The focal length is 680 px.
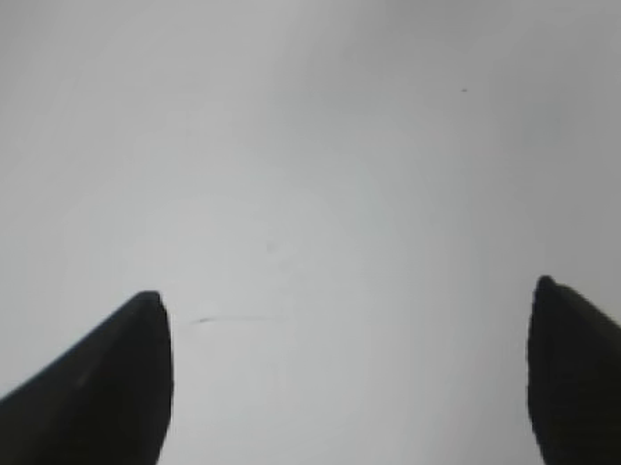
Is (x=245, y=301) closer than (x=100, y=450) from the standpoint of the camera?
No

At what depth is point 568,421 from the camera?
0.105 m

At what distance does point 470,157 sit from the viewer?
336 millimetres

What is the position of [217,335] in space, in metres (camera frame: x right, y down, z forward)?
(-0.045, 0.050, 0.344)

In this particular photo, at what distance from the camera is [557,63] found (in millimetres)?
329

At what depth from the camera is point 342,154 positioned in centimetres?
33.4

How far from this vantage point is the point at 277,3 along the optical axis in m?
0.323

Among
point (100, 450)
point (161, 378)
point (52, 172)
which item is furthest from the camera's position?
point (52, 172)

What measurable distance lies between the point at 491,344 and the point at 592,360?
25.8cm

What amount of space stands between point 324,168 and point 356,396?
116 mm

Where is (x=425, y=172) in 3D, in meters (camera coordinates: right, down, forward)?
(0.058, -0.030, 0.336)

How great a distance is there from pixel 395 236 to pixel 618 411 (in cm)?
25.2

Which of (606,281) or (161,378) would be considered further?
(606,281)

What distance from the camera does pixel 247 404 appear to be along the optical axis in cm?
34.9

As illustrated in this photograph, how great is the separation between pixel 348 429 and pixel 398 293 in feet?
0.240

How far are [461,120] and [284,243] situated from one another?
0.108 metres

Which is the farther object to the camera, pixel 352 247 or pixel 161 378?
pixel 352 247

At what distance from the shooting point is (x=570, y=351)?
0.104 m

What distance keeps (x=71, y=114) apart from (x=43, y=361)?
119mm

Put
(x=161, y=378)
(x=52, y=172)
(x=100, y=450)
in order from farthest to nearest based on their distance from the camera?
(x=52, y=172) → (x=161, y=378) → (x=100, y=450)

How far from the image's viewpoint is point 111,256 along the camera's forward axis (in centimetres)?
33.8

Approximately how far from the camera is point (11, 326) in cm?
34.1

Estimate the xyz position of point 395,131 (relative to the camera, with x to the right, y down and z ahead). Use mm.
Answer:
(42, -50, 333)
